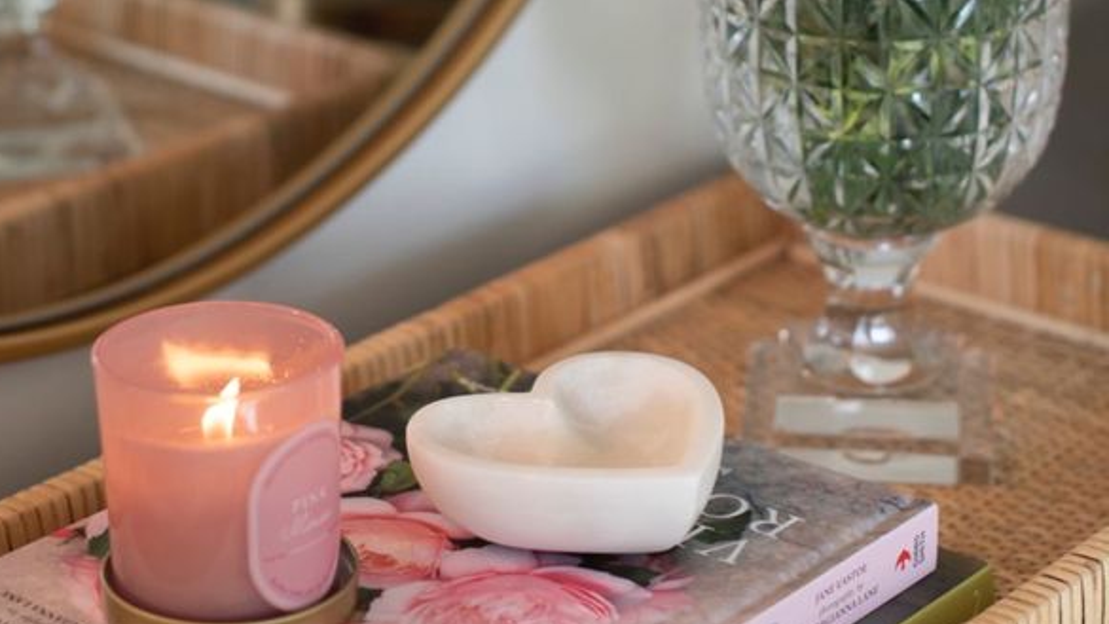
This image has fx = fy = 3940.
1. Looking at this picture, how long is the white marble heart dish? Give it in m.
0.09
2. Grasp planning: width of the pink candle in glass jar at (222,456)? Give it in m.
0.07
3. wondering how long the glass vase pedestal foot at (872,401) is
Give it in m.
0.09
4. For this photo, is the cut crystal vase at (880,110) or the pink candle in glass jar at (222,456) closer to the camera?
pink candle in glass jar
